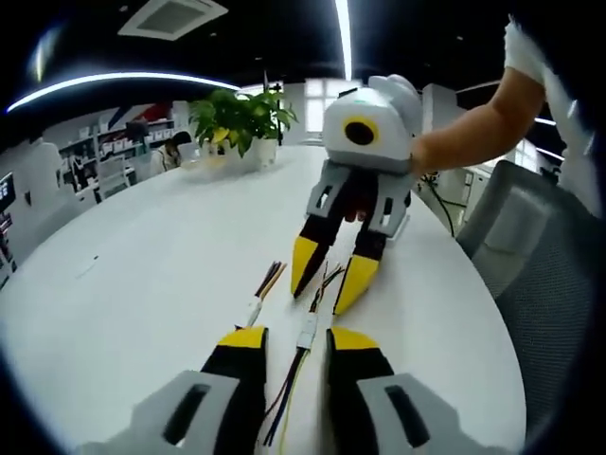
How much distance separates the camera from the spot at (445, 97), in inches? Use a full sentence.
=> The camera sees the spot at (445, 97) at a depth of 110.8 inches.
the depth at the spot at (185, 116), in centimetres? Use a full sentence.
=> Seen from the camera, the spot at (185, 116) lies at a depth of 433.0 centimetres.
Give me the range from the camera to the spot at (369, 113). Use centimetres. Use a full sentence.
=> The z-distance from the camera to the spot at (369, 113) is 12.2 centimetres.
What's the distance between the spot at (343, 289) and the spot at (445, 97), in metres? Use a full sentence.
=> A string stretched from the spot at (343, 289) to the spot at (445, 97) would measure 5.268 metres.
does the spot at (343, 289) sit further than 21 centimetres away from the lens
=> No.
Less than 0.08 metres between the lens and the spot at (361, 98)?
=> No.
